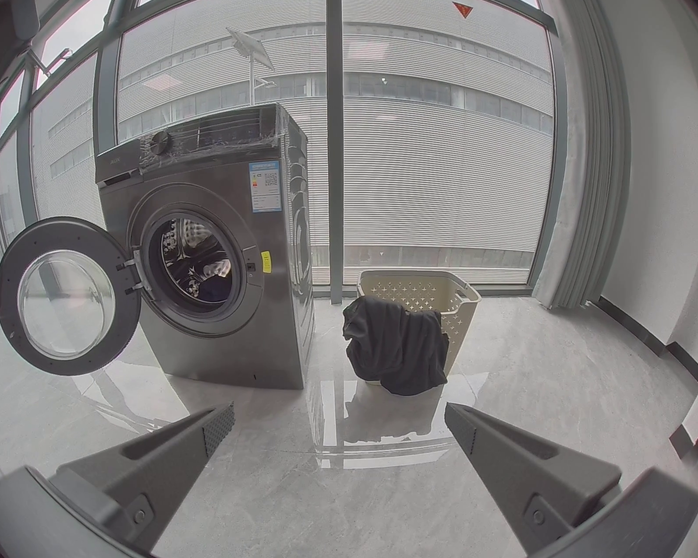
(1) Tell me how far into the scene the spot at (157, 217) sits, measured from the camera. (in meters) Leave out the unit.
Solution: 0.474
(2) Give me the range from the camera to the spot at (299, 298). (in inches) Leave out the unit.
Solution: 25.9
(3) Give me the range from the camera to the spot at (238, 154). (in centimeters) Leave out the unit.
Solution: 42.6
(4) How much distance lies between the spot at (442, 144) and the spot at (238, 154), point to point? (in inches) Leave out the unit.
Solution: 46.2
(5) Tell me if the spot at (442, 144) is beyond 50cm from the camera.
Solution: Yes.
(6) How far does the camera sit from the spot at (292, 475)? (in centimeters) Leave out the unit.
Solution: 46.7
